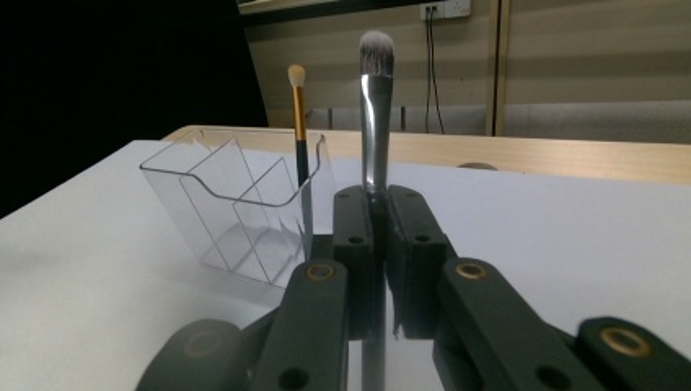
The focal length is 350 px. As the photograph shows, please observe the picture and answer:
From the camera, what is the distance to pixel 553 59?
4.022 ft

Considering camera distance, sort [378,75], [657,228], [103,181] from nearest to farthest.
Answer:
[378,75] → [657,228] → [103,181]

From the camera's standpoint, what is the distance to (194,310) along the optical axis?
26.5 centimetres

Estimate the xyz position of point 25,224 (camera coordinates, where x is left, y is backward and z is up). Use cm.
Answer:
(38.9, -42.8, -3.5)

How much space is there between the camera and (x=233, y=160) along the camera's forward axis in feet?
0.893

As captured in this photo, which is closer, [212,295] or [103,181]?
[212,295]

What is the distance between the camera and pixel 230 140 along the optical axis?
0.878 feet

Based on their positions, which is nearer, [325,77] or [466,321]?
[466,321]

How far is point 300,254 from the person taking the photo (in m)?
0.229

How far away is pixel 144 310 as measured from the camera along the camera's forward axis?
275mm

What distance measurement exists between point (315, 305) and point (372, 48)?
0.217 ft

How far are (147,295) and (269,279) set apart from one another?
10.9cm

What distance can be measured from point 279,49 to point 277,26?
100 millimetres

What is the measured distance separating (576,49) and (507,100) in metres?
0.267

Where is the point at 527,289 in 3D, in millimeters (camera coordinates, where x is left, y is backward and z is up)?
(-117, -225, -60)

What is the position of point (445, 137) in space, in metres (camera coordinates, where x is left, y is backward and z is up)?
(-0.126, -0.438, 0.072)

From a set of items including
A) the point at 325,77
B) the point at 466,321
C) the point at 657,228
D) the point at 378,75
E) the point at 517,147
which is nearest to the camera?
the point at 466,321

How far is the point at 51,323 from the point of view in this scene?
0.928 feet

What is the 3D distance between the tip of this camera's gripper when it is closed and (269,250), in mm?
143

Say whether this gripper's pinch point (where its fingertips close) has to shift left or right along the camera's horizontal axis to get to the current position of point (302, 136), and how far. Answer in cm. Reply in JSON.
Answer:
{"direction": "left", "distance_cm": 3.7}

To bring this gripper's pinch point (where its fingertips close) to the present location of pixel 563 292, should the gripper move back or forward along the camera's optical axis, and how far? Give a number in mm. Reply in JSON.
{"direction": "forward", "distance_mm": 105}

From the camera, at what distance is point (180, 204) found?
255mm

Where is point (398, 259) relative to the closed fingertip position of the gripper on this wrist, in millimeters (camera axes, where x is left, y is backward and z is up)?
(-4, 29, -7)

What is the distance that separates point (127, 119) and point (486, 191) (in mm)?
1424

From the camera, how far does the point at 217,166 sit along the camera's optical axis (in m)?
0.259

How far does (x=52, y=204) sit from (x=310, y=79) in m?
1.331

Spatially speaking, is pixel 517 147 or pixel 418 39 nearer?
pixel 517 147
